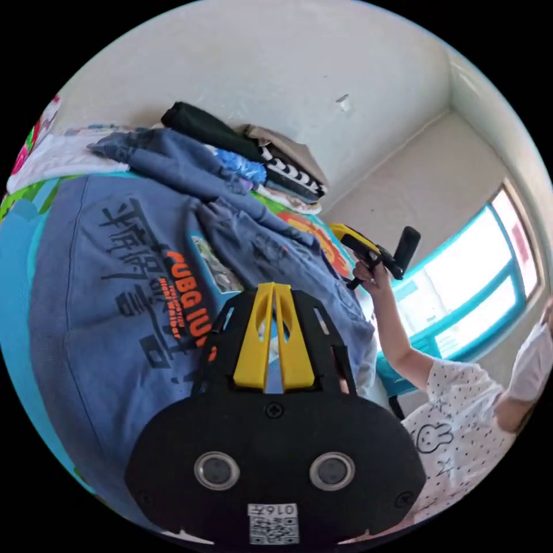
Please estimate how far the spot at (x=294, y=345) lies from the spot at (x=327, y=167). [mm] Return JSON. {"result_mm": 1769}
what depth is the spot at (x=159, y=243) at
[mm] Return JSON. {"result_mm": 217}
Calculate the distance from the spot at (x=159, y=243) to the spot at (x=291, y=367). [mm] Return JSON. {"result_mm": 270}
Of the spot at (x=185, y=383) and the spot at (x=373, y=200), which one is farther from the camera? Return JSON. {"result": "spot at (x=373, y=200)"}
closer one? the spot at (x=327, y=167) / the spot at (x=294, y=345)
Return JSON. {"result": "spot at (x=294, y=345)"}
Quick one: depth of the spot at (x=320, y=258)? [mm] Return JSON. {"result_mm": 615}
